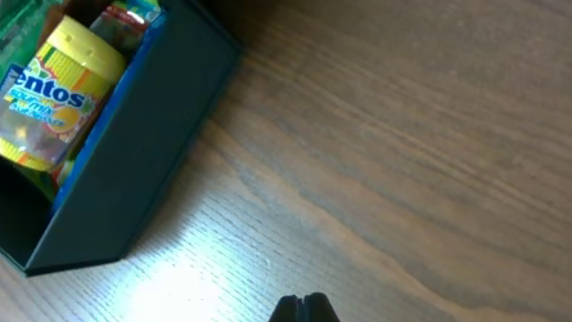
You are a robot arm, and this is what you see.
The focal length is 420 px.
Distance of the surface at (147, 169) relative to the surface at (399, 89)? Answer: The vector from the surface at (399, 89) to the surface at (147, 169) has a length of 0.171m.
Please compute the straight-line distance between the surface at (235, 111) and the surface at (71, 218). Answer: Taking depth into account, the surface at (235, 111) and the surface at (71, 218) are 0.124m apart.
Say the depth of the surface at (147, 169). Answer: The surface at (147, 169) lies at roughly 0.276m from the camera.
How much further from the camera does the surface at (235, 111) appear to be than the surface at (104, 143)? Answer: The depth of the surface at (235, 111) exceeds that of the surface at (104, 143) by 0.060m.
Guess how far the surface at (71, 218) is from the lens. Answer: From where the picture was taken, the surface at (71, 218) is about 0.245m away.
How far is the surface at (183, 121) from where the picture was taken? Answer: The photo places the surface at (183, 121) at a depth of 0.280m.
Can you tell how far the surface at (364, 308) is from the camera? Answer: Seen from the camera, the surface at (364, 308) lies at a depth of 0.252m.
